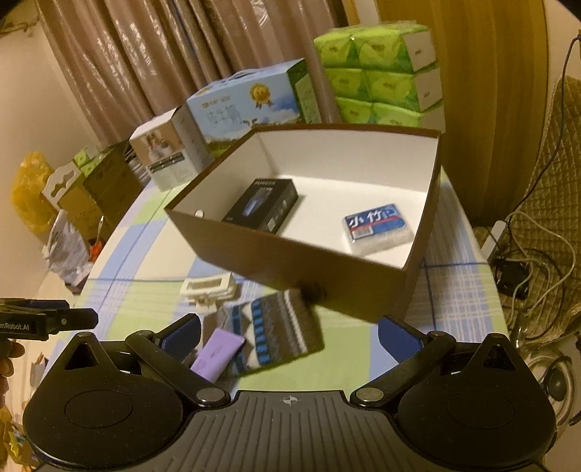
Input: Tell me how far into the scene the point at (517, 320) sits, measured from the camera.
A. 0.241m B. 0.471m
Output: B
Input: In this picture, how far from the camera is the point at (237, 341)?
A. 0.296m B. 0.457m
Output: A
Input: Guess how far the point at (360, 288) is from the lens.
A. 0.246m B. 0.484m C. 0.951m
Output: A
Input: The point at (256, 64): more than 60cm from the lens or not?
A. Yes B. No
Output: A
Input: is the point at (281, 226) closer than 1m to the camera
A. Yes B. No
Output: A
